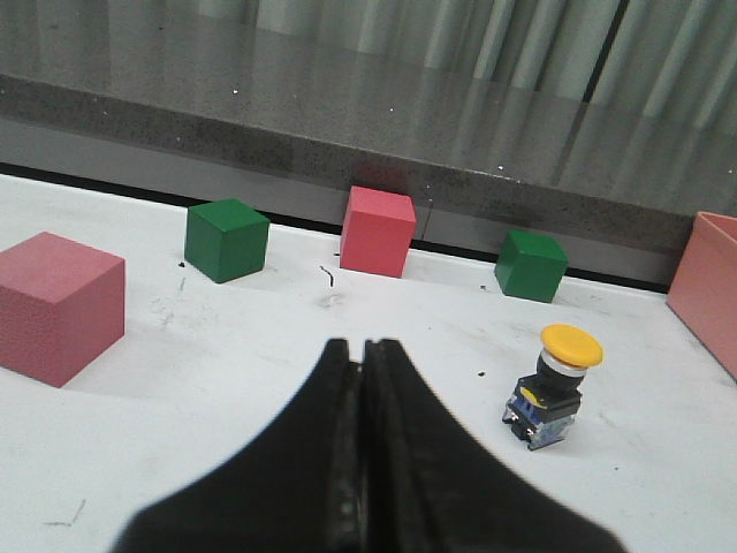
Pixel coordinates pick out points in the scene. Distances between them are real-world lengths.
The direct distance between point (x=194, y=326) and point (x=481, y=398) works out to 0.209 meters.
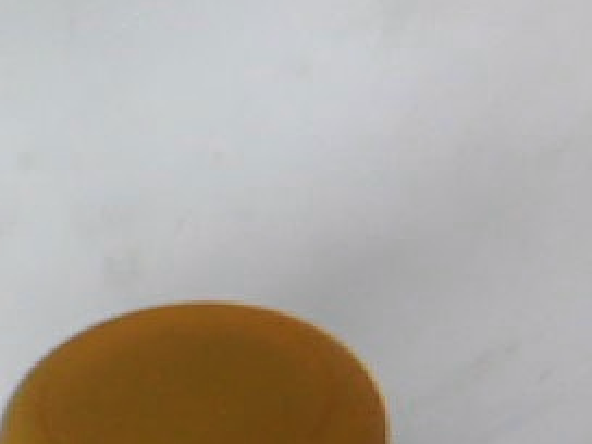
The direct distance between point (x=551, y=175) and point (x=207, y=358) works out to 0.163 meters.
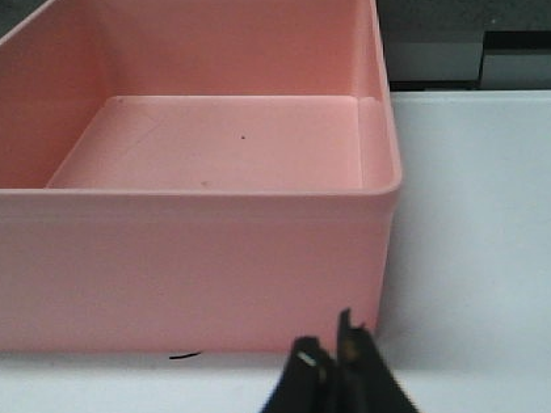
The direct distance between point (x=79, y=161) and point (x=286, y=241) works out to 0.265 meters.
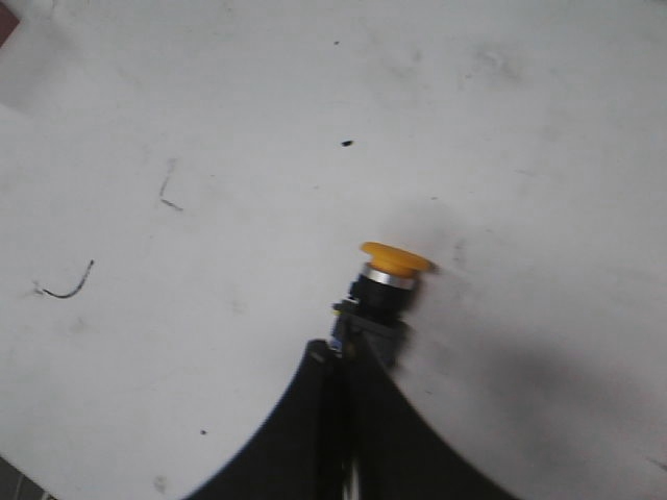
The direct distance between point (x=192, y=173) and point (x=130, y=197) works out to 0.044 meters.
